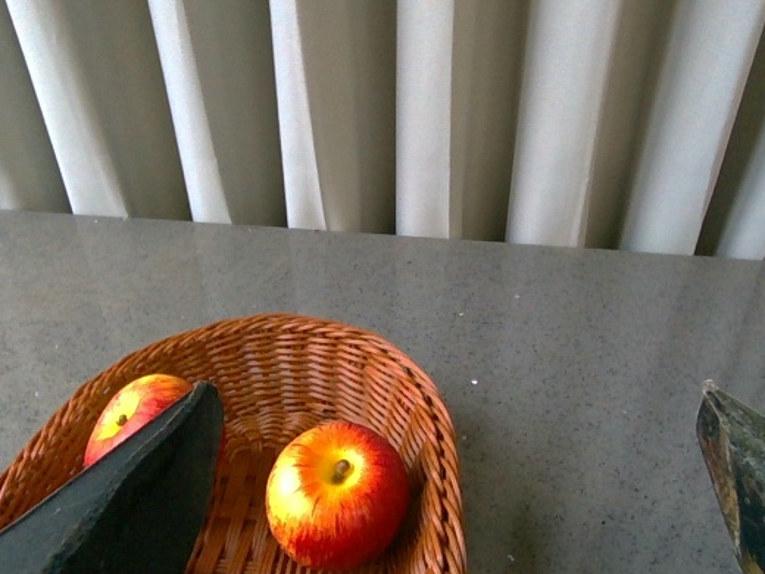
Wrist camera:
What's the forward offset of the apple basket at pixel (424, 418) from the fingertips along the tool axis? Round it. Say it as you would aloud.

Seventeen centimetres.

How much up or down, in tool terms, separates the jaws' aim from the apple basket at pixel (424, 418)? Round it. Say it as you would aloud.

Down seventeen centimetres.

